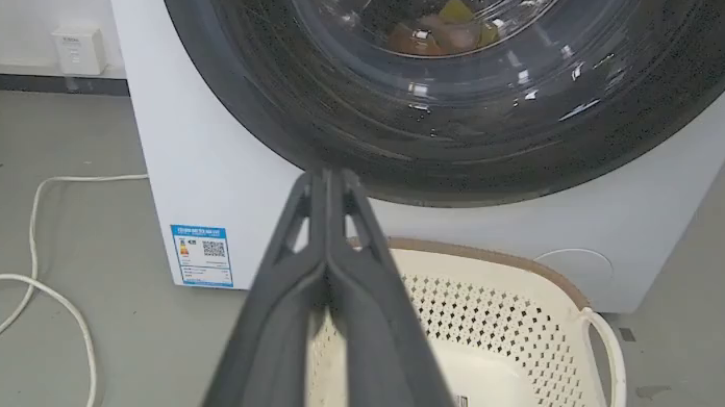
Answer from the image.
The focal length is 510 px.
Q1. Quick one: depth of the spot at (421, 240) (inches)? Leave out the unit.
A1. 24.2

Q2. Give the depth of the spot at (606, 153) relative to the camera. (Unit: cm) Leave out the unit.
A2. 47.9

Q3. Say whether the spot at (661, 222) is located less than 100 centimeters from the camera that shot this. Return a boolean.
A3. true

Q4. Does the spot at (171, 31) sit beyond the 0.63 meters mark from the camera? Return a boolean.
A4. false

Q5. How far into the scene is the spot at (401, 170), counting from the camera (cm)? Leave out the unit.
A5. 50.6

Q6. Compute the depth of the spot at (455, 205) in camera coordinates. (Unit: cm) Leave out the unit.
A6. 53.2

